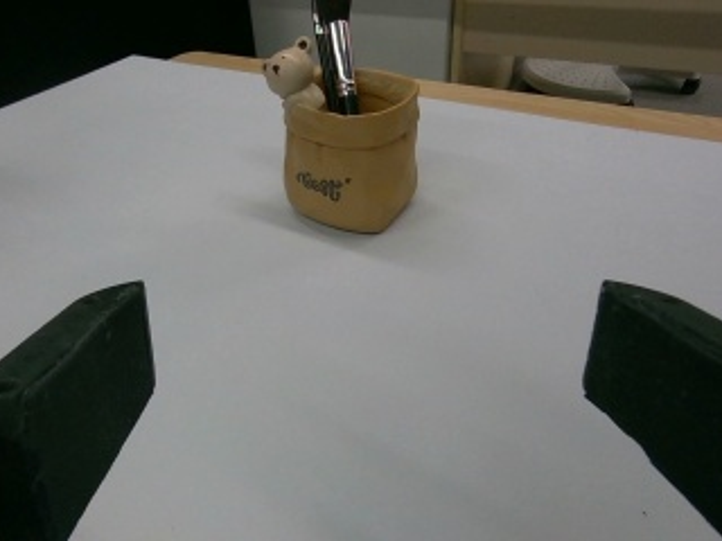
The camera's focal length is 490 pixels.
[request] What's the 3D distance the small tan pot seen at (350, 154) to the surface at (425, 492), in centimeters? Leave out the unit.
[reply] 17.0
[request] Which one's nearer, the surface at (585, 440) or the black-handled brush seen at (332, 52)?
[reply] surface at (585, 440)
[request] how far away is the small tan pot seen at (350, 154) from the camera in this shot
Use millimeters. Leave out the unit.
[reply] 266
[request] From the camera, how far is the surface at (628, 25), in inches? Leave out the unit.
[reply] 49.8
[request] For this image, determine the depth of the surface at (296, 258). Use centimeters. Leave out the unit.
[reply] 28.9
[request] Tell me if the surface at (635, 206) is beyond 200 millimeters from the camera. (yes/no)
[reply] Yes
